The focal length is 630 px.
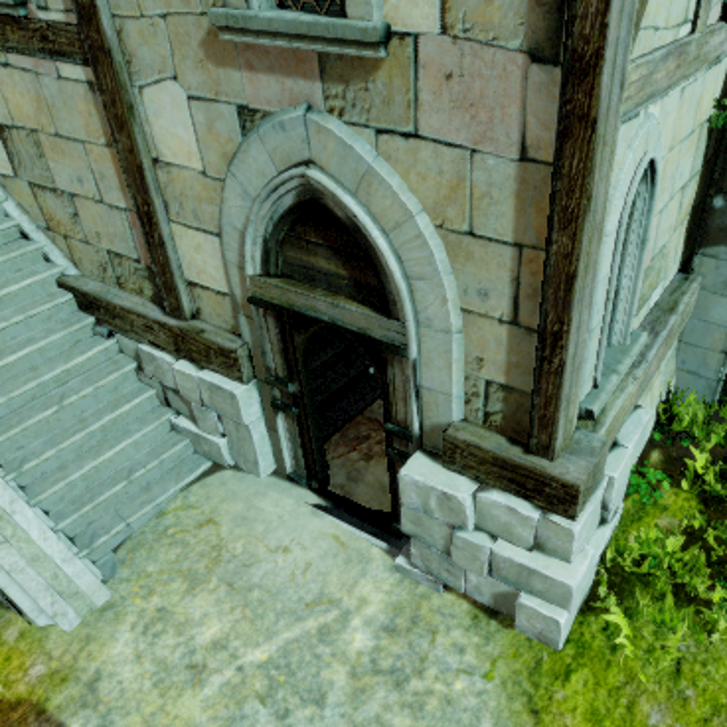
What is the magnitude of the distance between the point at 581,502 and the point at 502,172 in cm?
260

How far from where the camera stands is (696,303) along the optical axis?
731 centimetres

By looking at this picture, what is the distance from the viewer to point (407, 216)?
4.61m

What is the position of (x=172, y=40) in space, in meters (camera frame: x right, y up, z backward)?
(-1.42, 2.51, -5.33)

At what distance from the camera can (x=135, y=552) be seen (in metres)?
7.07

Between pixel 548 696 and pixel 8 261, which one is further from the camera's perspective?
pixel 8 261

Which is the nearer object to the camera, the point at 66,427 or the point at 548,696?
the point at 548,696

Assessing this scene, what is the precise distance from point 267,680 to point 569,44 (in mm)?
5444

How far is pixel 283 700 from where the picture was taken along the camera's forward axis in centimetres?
552

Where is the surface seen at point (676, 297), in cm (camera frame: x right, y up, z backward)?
(361, 76, -680)

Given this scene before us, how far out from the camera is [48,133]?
281 inches

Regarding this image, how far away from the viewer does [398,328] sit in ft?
16.8

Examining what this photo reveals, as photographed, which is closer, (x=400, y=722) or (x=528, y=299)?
(x=528, y=299)

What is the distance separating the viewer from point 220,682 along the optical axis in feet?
18.8

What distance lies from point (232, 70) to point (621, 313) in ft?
12.6

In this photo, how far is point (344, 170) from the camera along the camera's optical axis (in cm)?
478

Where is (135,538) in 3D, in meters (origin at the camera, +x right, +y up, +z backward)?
(-2.37, -1.89, -7.22)

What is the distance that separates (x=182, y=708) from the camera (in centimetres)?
559

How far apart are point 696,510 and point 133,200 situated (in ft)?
20.8

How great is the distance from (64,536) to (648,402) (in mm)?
6453

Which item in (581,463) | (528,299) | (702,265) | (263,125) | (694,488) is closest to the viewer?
(528,299)

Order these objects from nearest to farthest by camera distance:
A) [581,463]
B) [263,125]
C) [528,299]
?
[528,299] → [581,463] → [263,125]

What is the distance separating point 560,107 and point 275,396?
4.26 meters
